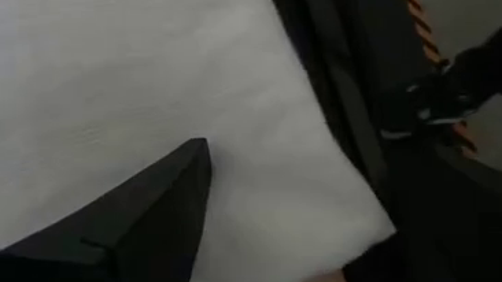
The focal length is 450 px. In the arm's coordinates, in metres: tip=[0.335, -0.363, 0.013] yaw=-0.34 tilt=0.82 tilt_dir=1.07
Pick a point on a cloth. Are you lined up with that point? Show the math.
Cloth: at (65, 43)
Where the gripper would land if lowered straight down: (324, 167)
Gap right in the image: about -0.067 m
Gap up in the image: about 0.030 m
Image right, in the arm's axes = (cos(yaw), sin(yaw)) = (cos(-0.34), sin(-0.34)) = (0.943, -0.333)
Image up, in the arm's axes = (-sin(yaw), cos(yaw)) = (0.333, 0.943)
Move = gap right * image right + gap up * image up = -0.067 * (0.943, -0.333) + 0.030 * (0.333, 0.943) = (-0.053, 0.051) m
Target = tip + move = (0.335, -0.363) + (-0.053, 0.051) = (0.282, -0.312) m
Length of the move = sqrt((-0.053)^2 + 0.051^2) = 0.074 m
Lined up (within 0.02 m)? 0.074 >= 0.02, so no
